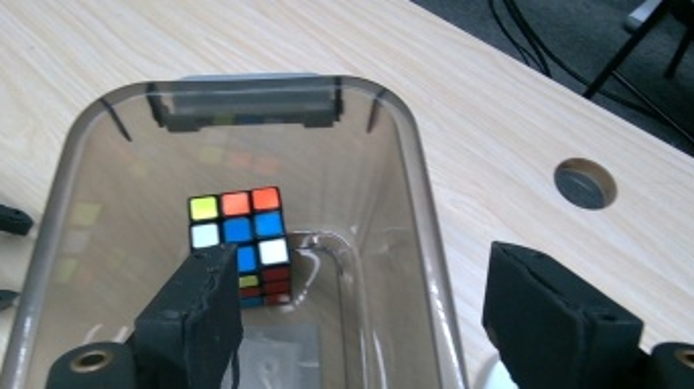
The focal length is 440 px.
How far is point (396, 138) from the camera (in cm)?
20.7
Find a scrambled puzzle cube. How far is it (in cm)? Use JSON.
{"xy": [236, 217], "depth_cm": 26.0}
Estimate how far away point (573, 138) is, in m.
0.371
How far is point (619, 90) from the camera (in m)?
1.198
